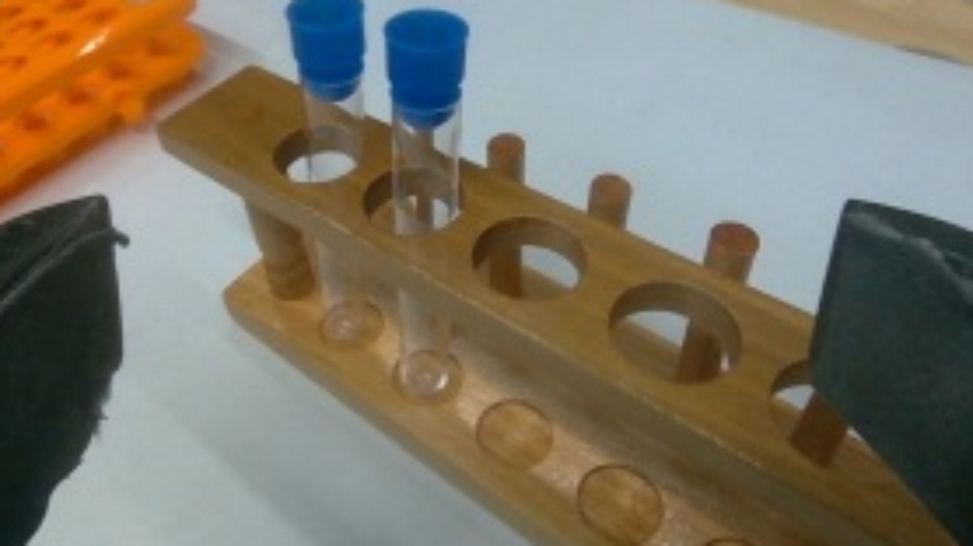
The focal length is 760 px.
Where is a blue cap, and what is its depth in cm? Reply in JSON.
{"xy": [428, 33], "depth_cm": 14.5}
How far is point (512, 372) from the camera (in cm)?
21.5
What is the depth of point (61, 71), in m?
0.306
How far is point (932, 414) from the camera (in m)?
0.072
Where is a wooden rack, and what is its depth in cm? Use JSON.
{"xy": [614, 390], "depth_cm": 13.2}
